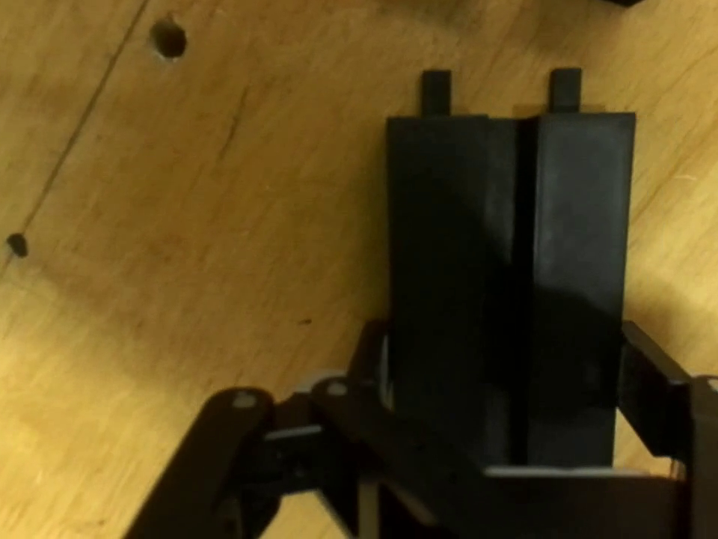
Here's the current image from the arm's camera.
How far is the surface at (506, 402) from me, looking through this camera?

About 0.159 m.

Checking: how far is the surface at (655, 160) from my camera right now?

About 0.151 m.

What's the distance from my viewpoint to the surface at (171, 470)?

About 0.094 m.

